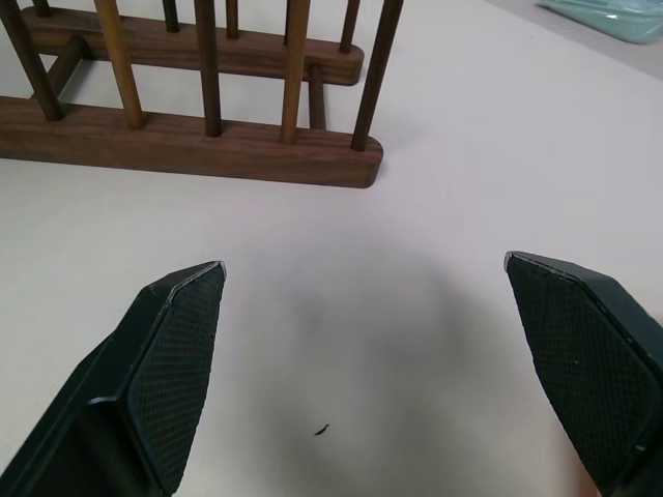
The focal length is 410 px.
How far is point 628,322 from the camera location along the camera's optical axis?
64 millimetres

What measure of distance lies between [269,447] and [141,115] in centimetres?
15.2

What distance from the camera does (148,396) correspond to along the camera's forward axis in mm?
62

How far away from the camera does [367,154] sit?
0.201m

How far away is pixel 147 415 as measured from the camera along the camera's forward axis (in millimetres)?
62

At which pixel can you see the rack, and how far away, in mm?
(188, 139), 193 mm

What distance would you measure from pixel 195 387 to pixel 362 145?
149mm

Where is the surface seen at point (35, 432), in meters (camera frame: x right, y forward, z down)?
(-0.039, 0.054, 0.025)

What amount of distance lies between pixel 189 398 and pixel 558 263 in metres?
0.080

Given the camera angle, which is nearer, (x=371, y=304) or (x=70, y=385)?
(x=70, y=385)

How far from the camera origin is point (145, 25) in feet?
0.846

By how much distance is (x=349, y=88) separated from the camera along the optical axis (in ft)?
0.904

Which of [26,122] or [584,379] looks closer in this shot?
[584,379]

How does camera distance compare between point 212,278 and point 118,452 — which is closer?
point 118,452

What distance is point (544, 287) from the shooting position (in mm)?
86

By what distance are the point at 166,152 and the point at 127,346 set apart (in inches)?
5.93

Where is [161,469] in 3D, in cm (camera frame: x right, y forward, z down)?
(-2.6, 6.4, 3.5)

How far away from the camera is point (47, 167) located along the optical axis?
197 millimetres
